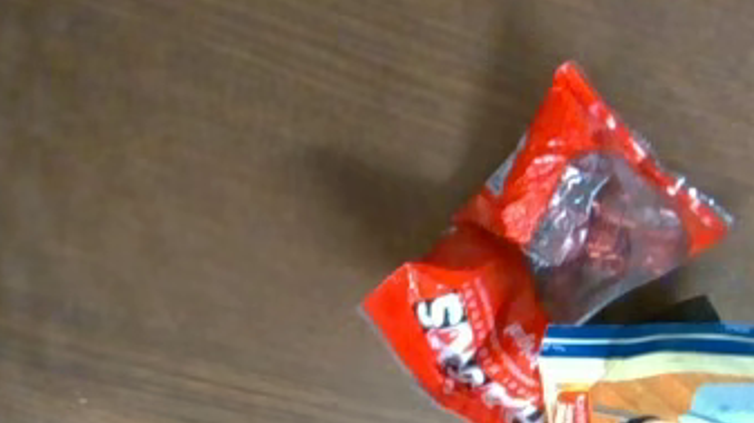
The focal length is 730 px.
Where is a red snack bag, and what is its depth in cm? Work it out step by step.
Pixel: (585, 222)
Edges: (437, 401), (648, 150)
Size in the image = sqrt((648 - 437)^2 + (401 - 150)^2) = 328 px
Physical size ≈ 14.0 cm
Distance from the camera = focal length * physical size / size in the image = 730 * 14.0 / 328 = 31.2 cm
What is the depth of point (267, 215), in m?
0.340
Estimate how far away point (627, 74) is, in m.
0.333
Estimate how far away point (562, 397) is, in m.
0.293
